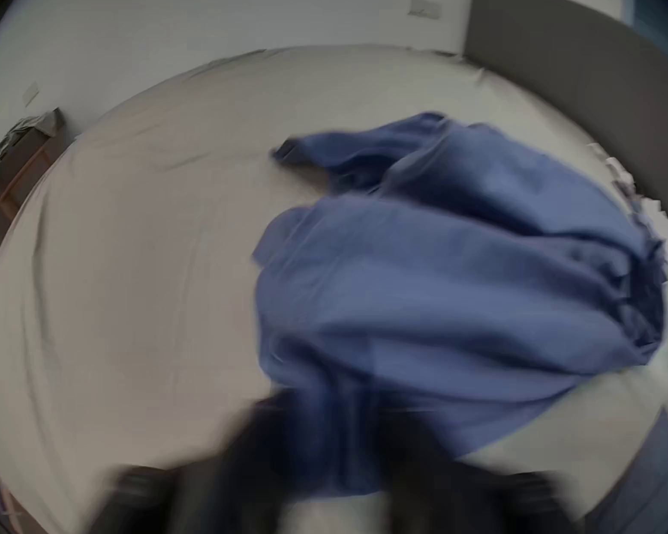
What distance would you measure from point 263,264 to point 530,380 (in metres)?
0.170

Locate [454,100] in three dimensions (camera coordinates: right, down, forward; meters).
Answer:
(0.205, -0.294, 0.330)

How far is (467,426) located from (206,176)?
0.287 m

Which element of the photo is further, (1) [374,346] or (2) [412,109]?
(2) [412,109]

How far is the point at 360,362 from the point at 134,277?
0.181 metres

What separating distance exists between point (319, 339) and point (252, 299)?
2.22 inches

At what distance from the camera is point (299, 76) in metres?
0.425

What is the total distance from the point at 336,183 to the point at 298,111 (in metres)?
0.186

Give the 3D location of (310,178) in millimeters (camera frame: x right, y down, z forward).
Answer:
(-20, -75, 197)

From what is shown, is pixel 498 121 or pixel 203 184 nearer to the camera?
pixel 203 184

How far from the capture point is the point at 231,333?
0.127 meters

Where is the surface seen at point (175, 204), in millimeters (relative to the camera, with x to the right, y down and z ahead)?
(-148, -61, 194)

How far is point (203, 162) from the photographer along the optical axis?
0.231 metres

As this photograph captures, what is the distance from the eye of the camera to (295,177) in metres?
0.200

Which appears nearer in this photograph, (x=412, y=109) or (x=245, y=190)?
(x=245, y=190)

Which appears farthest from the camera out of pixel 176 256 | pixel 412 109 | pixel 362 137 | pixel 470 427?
pixel 412 109

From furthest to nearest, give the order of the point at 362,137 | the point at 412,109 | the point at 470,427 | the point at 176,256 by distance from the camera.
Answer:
the point at 412,109 → the point at 362,137 → the point at 176,256 → the point at 470,427

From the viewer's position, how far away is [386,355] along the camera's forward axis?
10.1cm

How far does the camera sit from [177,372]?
0.373 feet

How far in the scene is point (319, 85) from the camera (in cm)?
36.4

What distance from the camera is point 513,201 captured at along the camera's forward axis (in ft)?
0.399

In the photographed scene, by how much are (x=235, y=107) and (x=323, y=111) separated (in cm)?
16.8

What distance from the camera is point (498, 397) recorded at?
0.090m
